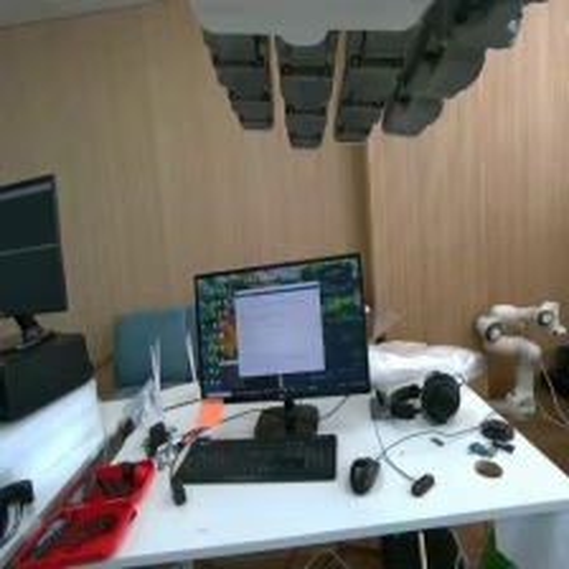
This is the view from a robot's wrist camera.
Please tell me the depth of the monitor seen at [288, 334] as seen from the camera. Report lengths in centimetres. ~110.8 cm
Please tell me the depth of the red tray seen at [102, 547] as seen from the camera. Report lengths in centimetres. ~74.8 cm
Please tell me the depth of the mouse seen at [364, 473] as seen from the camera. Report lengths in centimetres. ~83.5 cm
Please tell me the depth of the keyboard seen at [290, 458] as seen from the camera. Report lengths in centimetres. ~96.1 cm
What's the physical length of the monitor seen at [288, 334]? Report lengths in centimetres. ~54.7 cm
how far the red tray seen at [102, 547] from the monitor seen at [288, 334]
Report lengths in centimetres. ~62.3 cm
